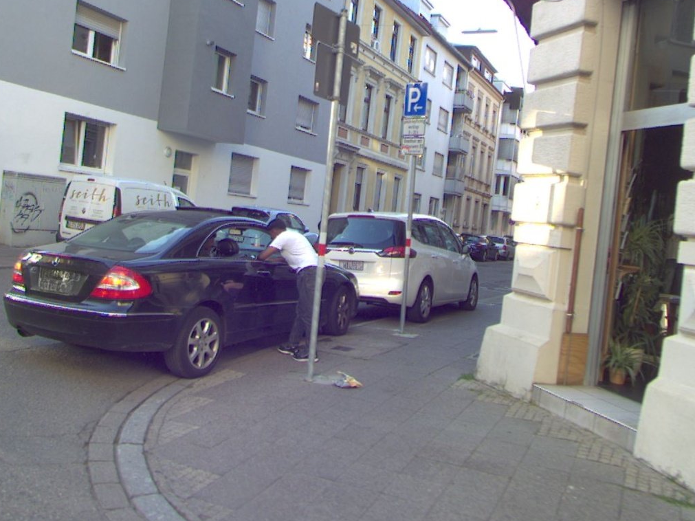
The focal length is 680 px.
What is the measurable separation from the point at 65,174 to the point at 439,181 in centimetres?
3014

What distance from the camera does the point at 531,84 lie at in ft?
20.6

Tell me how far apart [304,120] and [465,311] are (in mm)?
15652

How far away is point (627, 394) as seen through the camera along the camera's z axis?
19.7ft

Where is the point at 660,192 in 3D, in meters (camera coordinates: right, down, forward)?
(4.25, -0.90, 9.53)

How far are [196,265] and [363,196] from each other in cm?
2694

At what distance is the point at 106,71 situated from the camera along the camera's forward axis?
16611mm

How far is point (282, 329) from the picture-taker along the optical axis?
7447 mm

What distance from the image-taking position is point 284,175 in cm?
2529

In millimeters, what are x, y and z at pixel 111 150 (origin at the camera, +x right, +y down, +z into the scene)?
(-6216, -2785, 17333)

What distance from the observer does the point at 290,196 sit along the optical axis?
86.8ft

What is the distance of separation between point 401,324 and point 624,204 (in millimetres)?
4707

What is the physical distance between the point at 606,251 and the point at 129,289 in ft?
12.9

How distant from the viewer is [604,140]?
581cm

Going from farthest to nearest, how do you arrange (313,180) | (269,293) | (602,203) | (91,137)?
(313,180) → (91,137) → (269,293) → (602,203)

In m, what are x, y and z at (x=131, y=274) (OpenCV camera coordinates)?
(-1.76, 0.11, 5.43)

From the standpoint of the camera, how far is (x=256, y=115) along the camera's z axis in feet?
77.5

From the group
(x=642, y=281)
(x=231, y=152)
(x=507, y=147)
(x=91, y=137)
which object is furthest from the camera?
(x=507, y=147)

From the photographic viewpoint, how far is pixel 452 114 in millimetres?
43963

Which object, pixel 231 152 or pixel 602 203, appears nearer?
pixel 602 203

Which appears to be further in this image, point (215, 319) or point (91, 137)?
point (91, 137)

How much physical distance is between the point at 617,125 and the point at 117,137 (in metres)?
14.3

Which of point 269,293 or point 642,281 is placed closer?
point 642,281
